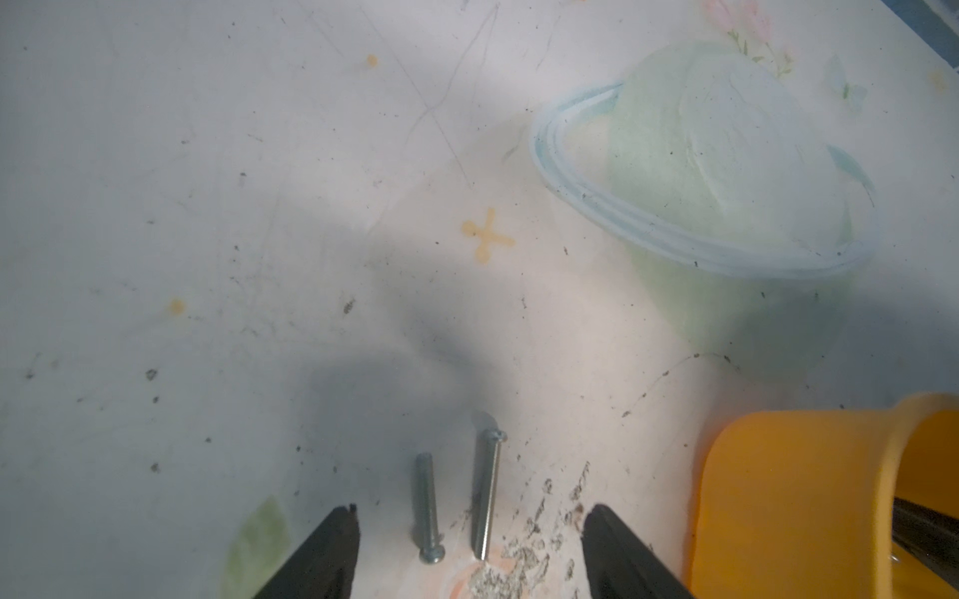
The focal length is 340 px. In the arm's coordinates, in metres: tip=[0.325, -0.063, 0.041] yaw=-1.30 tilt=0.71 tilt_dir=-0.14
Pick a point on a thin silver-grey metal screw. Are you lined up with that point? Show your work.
Thin silver-grey metal screw: pixel (431, 550)
Spot straight below the gripper: (442, 480)
Gap right in the image ≈ -0.004 m
Gap up in the image ≈ -0.022 m
Image right, in the arm's axes = (cos(yaw), sin(yaw)) = (cos(-1.30), sin(-1.30)) = (0.267, -0.964)
Image up, in the arm's axes = (-sin(yaw), cos(yaw)) = (0.964, 0.267)
Move = gap right · image right + gap up · image up = -0.004 · (0.267, -0.964) + (-0.022) · (0.964, 0.267) = (-0.022, -0.002) m
Target = tip + move = (0.325, -0.063) + (-0.022, -0.002) = (0.303, -0.065) m
Length of the move = √((-0.022)² + (-0.002)²) = 0.022 m
Lined up (within 0.02 m)? 0.022 ≥ 0.02, so no
